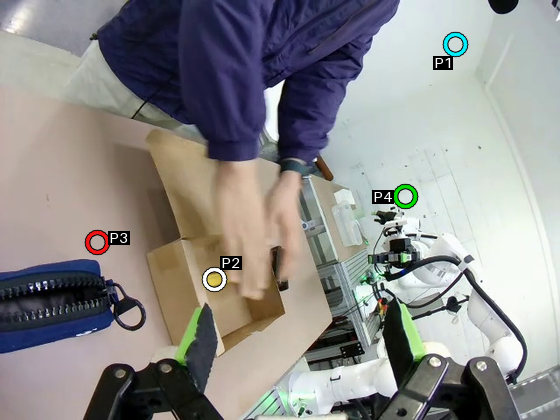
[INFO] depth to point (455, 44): 225.1 centimetres.
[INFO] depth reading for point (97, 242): 40.4 centimetres.
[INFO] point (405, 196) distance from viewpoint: 318.4 centimetres.
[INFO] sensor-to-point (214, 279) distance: 59.4 centimetres.
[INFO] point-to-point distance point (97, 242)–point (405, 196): 320.9 centimetres.
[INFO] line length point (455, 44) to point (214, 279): 289.5 centimetres.
